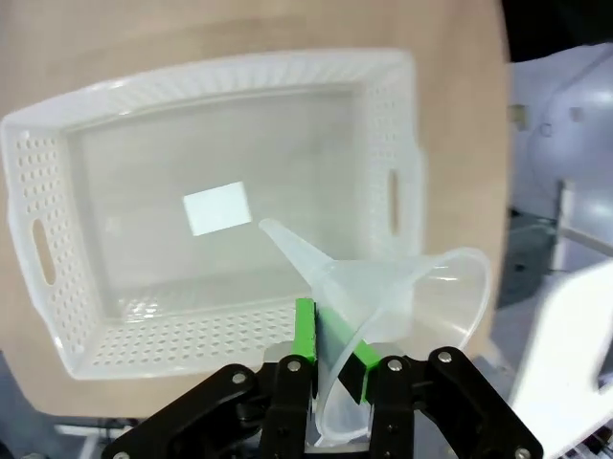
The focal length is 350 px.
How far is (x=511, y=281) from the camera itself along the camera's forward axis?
3.231 feet

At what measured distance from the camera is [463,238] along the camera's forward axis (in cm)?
33.8

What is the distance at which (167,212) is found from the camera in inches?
10.99

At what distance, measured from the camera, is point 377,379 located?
0.10 meters

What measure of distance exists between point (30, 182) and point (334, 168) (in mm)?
251

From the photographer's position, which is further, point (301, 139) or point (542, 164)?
point (542, 164)

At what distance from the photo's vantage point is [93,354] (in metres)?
0.25

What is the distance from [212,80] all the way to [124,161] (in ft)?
0.36

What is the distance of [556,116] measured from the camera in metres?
1.26

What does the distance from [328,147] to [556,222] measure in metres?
1.68

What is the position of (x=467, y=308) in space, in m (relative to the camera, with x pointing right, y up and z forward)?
(0.076, -0.035, 0.150)

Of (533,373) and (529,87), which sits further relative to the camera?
(529,87)

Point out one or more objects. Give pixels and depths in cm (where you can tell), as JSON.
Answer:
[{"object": "translucent funnel", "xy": [383, 286]}, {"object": "white label", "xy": [215, 207], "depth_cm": 28.6}]

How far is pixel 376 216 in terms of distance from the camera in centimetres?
29.0

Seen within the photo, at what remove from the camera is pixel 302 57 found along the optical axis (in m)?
0.19

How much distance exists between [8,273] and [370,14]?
1.422ft

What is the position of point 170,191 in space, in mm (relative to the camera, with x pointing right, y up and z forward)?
(-114, 37, 275)

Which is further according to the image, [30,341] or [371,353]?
[30,341]
